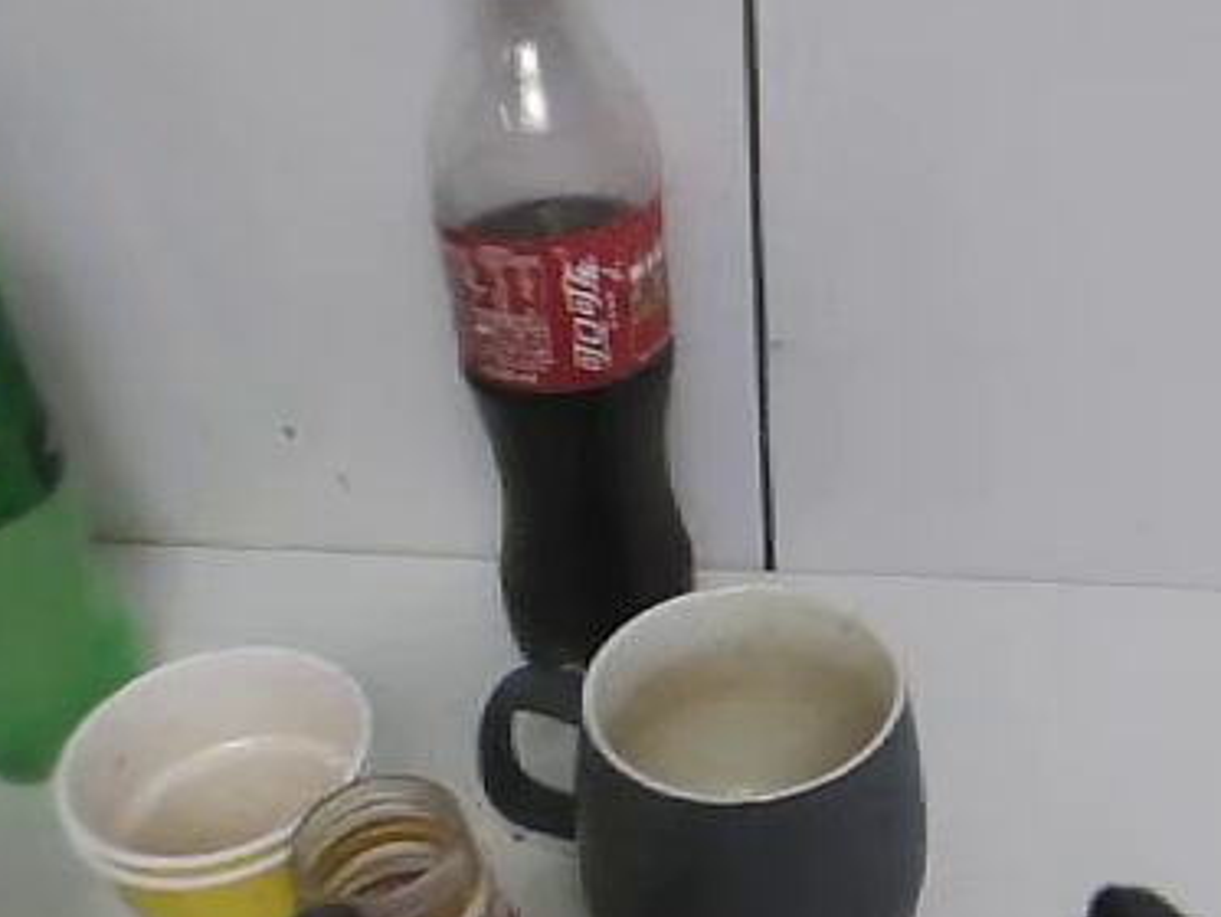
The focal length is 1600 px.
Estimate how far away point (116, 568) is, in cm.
55.2
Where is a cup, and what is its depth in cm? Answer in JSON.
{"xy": [747, 807], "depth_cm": 34.9}
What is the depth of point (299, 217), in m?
0.467
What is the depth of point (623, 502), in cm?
45.4
